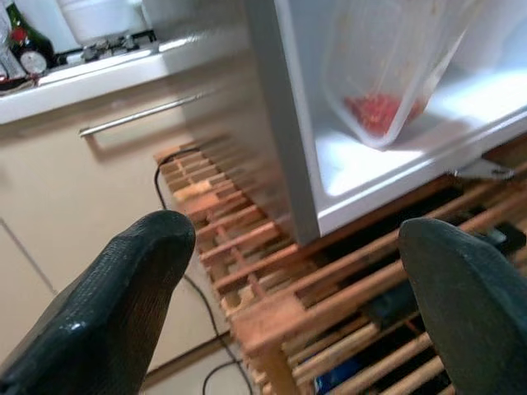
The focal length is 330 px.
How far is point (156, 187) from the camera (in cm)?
67.0
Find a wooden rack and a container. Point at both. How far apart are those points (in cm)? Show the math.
Wooden rack: pixel (288, 300), depth ≈ 25.8 cm
Container: pixel (94, 20), depth ≈ 78.7 cm
Difference across the image ≈ 66.1 cm
Depth difference = 78.7 - 25.8 = 52.9 cm
Distance = √(difference across the image² + depth difference²) = √(66.1² + 52.9²) = 84.7 cm
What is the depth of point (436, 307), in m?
0.082
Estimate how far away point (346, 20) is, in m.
0.401
